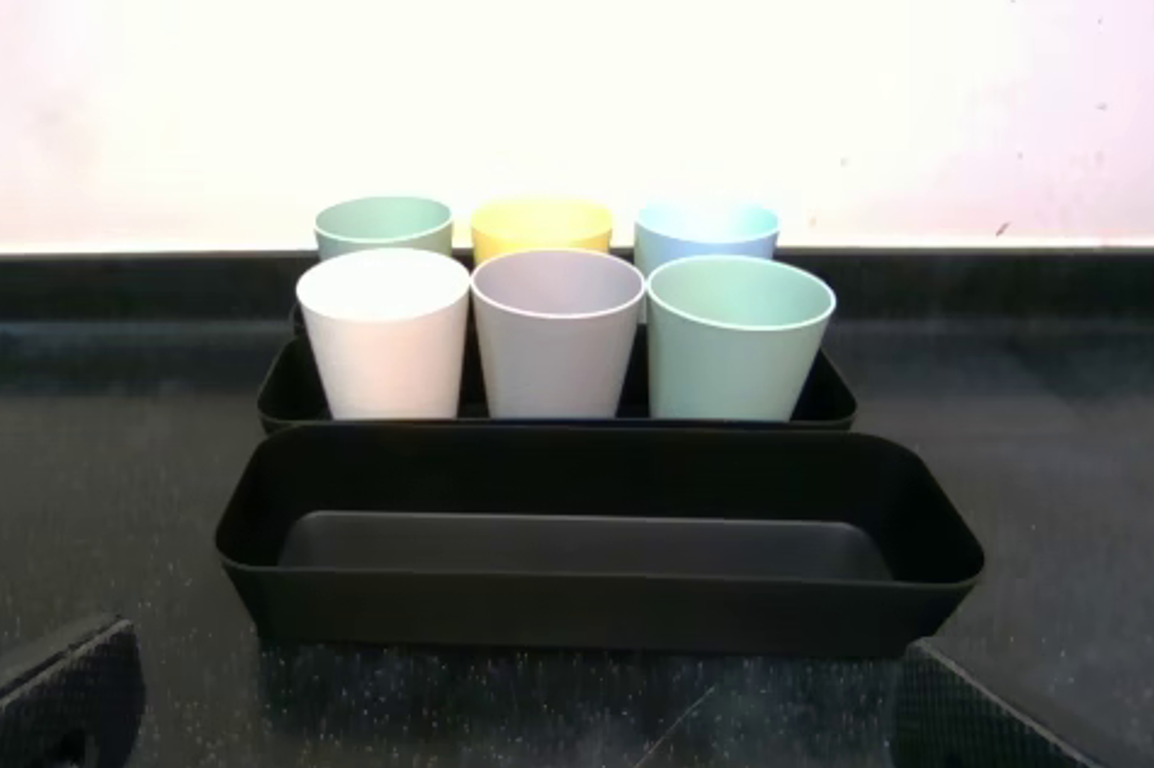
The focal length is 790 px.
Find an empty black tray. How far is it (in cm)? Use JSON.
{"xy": [564, 552], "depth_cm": 33.1}
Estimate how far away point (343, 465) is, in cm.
34.5
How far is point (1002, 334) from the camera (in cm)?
48.8
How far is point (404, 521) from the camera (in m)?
0.35
